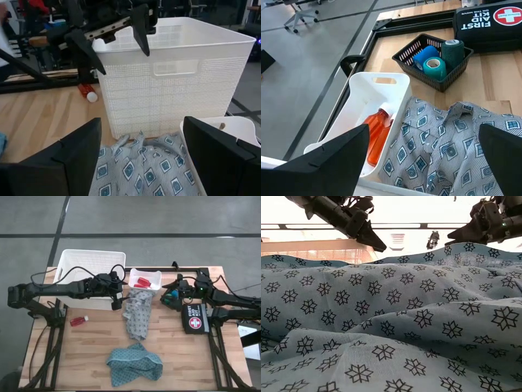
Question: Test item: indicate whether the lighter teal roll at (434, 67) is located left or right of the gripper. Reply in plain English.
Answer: Right.

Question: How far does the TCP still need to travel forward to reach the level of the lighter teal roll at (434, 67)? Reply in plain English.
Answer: 10.6 inches or so.

